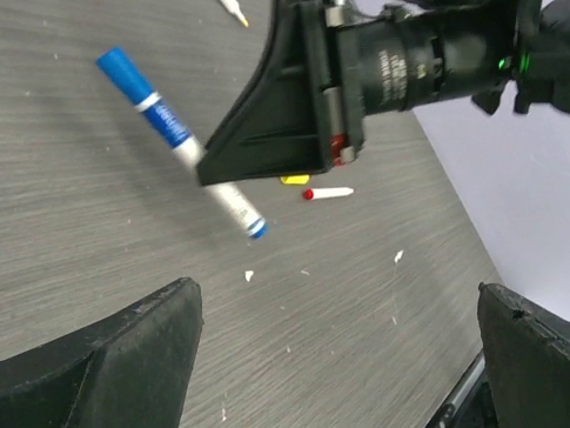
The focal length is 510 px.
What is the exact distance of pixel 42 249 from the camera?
28.9 centimetres

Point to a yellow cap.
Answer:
(293,179)

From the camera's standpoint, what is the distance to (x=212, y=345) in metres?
0.34

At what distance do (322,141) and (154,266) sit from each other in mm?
133

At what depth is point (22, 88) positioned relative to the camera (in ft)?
1.08

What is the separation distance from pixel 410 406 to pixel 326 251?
0.16 m

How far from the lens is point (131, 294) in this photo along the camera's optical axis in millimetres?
312

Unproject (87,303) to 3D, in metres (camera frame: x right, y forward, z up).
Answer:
(-0.107, 0.291, -0.050)

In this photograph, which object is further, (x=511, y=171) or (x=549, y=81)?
(x=511, y=171)

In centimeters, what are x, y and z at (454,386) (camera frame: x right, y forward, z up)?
(18.2, 52.2, -18.5)

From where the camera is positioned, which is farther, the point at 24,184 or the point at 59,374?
the point at 24,184

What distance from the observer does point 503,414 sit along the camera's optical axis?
116 millimetres

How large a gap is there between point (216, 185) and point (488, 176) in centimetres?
59.6

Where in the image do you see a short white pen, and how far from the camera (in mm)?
(328,194), 509 mm

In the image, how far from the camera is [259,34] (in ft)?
1.86

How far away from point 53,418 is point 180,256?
276mm

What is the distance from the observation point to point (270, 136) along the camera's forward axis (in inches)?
12.19

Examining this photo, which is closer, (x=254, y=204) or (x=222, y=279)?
(x=222, y=279)

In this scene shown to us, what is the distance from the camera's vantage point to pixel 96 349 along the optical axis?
93 mm
